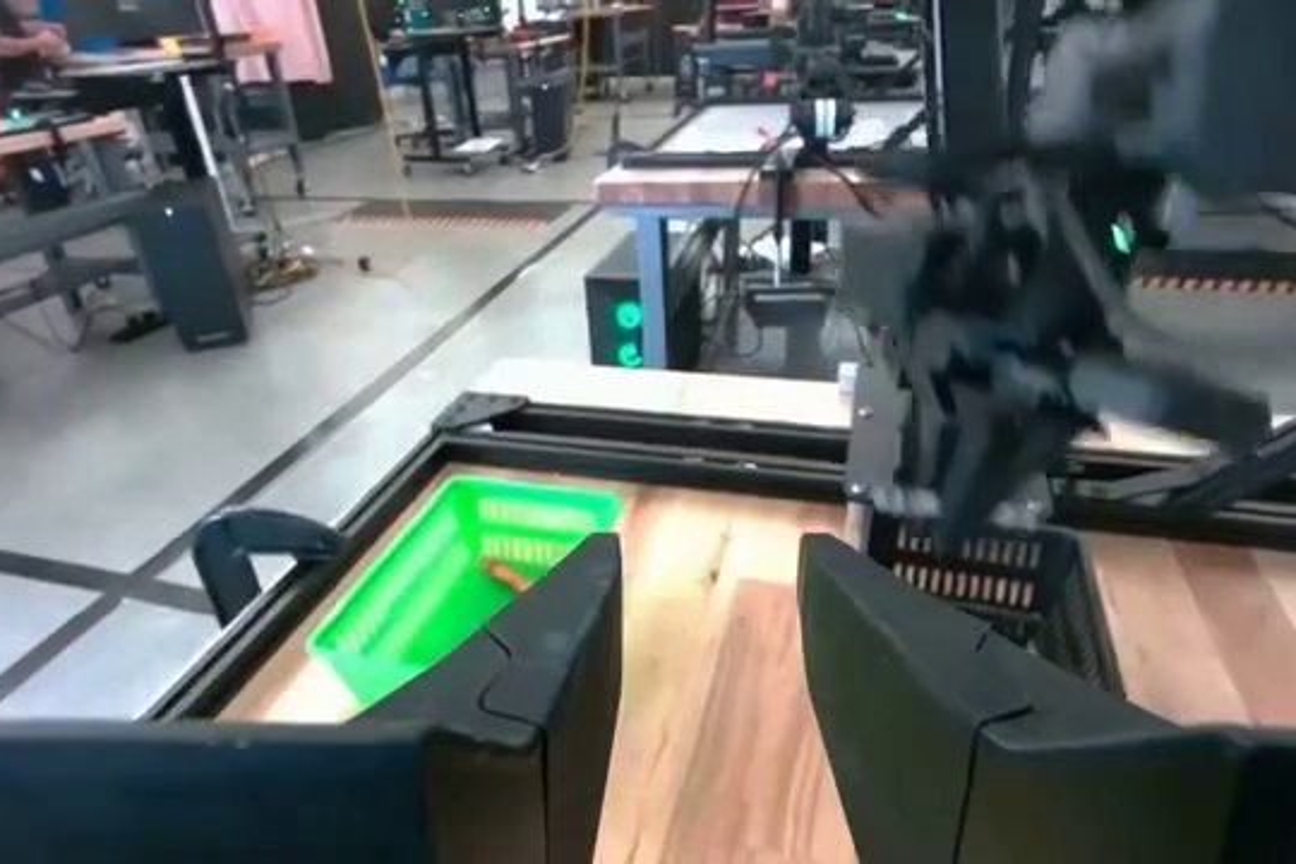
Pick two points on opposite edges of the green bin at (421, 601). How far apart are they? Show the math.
Physical size ≈ 16.1 cm
Opposite edges: (324, 661), (555, 485)
Size in the image = √((555 − 324)² + (661 − 485)²) = 290 px
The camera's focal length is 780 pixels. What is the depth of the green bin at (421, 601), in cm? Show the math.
Distance from the camera = focal length × physical size ÷ size in the image = 780 × 16.1 ÷ 290 = 43.3 cm
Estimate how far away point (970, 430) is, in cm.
29.9
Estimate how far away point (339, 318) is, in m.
3.376
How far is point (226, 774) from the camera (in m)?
0.034
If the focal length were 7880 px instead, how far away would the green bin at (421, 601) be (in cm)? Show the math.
Distance from the camera = focal length × physical size ÷ size in the image = 7880 × 16.1 ÷ 290 = 437.5 cm
